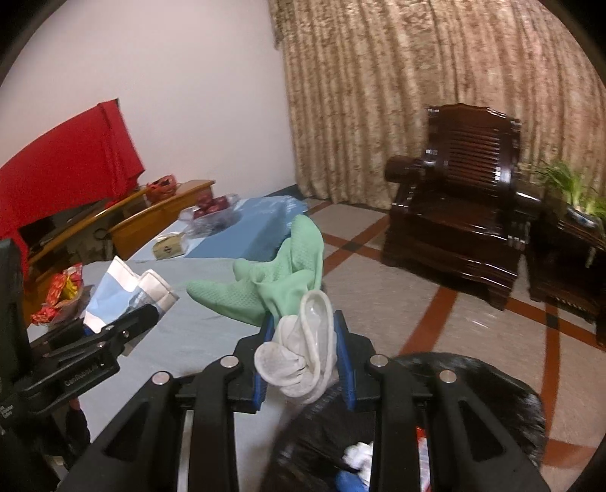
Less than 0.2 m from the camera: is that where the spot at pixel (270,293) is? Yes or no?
Yes

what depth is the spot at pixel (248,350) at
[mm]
89 mm

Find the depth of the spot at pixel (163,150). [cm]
149.6 cm

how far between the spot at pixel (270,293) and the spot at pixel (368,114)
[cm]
216.1 cm

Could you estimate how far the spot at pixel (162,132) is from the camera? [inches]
56.2 in

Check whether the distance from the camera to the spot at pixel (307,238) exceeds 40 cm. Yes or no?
No

